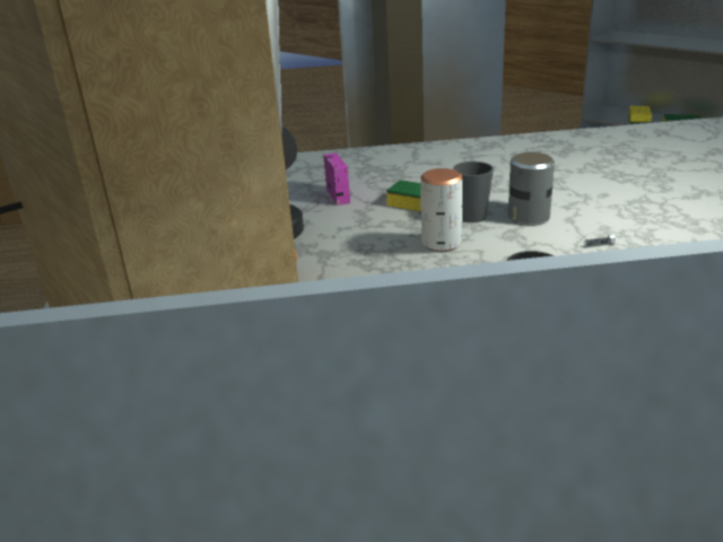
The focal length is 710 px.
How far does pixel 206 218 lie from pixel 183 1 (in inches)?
6.89

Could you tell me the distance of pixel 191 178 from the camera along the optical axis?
1.945ft

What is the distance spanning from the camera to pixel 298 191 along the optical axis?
140.9cm

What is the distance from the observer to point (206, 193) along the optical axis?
606 mm

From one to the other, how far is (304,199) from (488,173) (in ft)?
1.23

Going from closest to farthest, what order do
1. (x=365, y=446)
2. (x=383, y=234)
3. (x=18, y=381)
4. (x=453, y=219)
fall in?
(x=18, y=381)
(x=365, y=446)
(x=453, y=219)
(x=383, y=234)

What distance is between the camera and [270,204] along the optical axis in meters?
0.65

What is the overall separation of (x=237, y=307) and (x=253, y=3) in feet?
0.81

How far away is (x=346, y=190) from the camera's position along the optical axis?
4.354 feet

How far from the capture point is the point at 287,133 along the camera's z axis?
3.893 ft

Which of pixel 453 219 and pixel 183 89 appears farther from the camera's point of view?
pixel 453 219

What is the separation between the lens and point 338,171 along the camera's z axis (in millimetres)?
1305

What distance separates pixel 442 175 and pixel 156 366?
2.217 feet

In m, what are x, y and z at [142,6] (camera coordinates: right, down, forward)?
(-0.158, -0.192, 0.520)

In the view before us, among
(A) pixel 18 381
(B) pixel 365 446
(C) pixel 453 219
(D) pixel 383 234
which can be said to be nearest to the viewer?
(A) pixel 18 381

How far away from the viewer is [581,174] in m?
1.41

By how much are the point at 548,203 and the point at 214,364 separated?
80.9 cm

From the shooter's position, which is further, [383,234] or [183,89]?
[383,234]

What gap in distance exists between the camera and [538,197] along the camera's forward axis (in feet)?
3.89

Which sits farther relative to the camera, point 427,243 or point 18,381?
point 427,243

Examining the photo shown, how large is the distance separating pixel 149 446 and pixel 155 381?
6.6cm

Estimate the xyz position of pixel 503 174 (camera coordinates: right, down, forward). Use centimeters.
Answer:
(28.8, -19.6, 143.0)

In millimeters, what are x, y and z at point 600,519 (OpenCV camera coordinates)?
(233, 243, 682)
